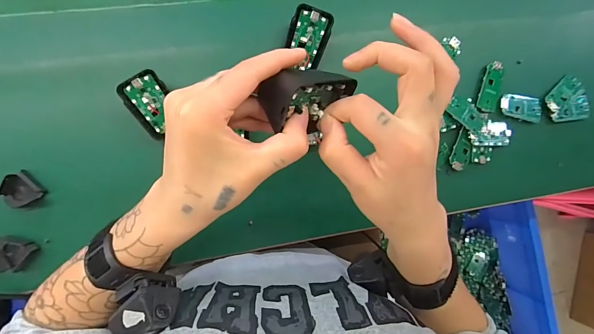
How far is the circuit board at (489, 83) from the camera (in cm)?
44.0
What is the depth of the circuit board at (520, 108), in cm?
44.6
